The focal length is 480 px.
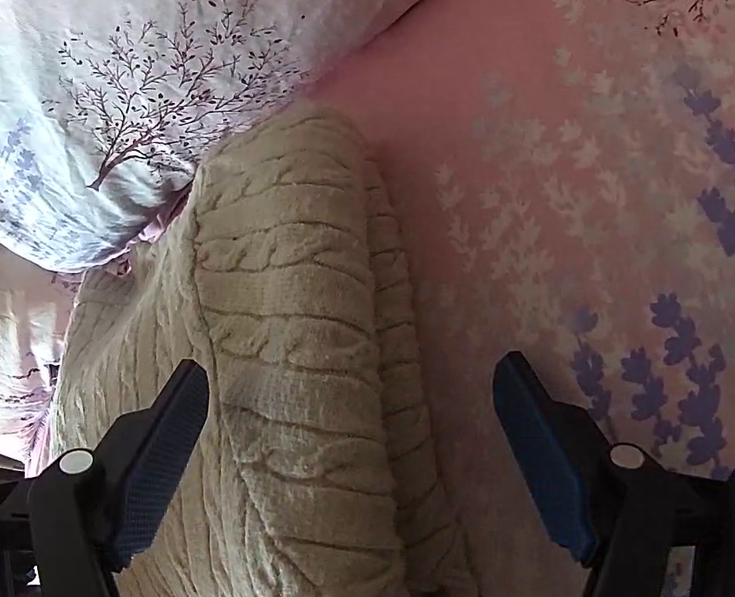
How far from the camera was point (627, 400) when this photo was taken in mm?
102

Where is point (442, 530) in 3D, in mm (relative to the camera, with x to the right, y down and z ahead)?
(21, 66, 123)

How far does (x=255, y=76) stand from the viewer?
0.18 m

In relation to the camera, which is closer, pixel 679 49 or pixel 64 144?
pixel 679 49

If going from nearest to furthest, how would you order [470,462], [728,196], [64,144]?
[728,196] → [470,462] → [64,144]

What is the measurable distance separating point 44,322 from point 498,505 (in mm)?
395

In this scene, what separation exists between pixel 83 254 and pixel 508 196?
0.29 metres

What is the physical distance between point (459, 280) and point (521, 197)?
31 mm

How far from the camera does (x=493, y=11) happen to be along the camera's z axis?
0.15 m

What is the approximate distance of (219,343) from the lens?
134 mm

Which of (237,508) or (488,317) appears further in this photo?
(488,317)

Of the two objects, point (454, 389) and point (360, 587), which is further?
point (454, 389)

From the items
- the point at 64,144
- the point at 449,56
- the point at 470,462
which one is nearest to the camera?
the point at 470,462

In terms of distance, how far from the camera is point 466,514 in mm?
126

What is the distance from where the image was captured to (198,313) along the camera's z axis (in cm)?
14.3

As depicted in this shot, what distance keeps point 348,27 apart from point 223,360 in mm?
136

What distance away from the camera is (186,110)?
0.19 metres

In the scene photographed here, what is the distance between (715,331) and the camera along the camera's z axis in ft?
0.29

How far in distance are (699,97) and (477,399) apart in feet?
0.34

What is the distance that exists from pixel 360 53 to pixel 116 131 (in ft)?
0.40

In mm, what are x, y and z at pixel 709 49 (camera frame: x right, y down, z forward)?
(96, -65, 93)

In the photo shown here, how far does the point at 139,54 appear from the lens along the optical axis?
15.7 centimetres

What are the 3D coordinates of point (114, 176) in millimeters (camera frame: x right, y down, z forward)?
(-135, -62, 223)
